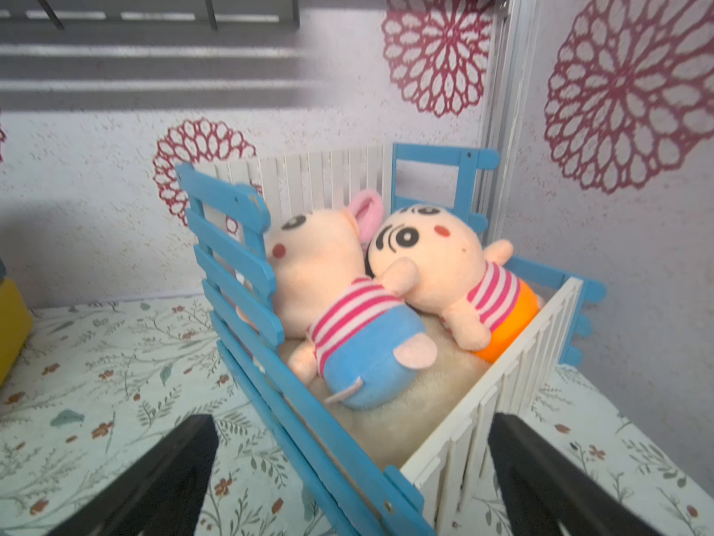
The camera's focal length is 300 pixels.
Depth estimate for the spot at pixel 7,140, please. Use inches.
The spot at pixel 7,140 sits about 16.2 in away.

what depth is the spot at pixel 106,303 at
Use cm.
Estimated at 47.0 cm.

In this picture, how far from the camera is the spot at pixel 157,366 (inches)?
It's 13.8 in away.

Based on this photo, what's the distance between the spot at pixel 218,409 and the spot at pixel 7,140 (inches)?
About 18.9 in.

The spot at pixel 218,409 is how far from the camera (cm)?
It's 30.0 cm away.

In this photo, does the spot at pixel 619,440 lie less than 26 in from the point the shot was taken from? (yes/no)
Yes

